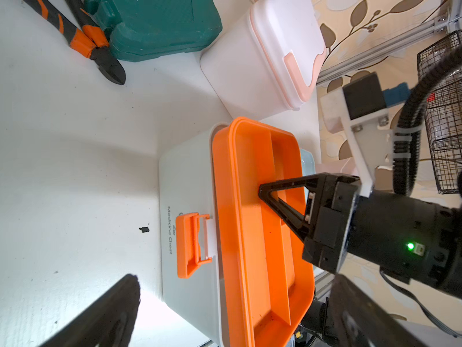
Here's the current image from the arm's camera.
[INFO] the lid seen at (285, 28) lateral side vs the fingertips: right
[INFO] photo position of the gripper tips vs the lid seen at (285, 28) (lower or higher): lower
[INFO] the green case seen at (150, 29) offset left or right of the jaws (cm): 10 left
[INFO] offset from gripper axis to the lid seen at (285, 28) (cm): 7 right, 14 up
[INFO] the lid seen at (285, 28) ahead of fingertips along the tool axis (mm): 272
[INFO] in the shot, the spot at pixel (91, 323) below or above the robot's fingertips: below
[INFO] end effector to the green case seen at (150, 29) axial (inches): 9
